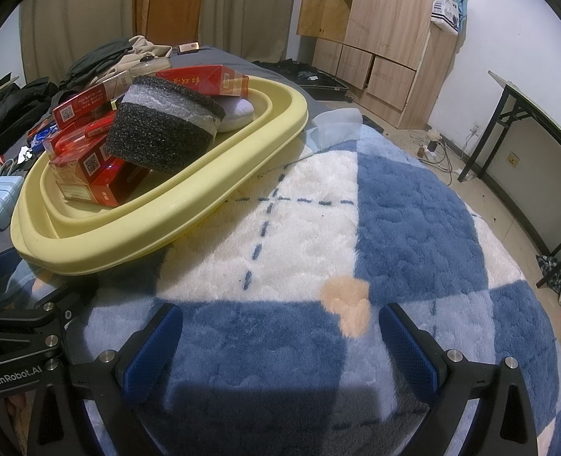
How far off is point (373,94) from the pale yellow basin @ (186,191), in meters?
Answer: 1.750
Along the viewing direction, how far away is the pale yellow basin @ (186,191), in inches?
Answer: 3.8
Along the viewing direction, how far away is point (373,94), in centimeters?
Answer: 139.7
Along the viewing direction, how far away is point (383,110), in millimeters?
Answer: 1393
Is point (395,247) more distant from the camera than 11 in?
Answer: No
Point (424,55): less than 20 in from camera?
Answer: No
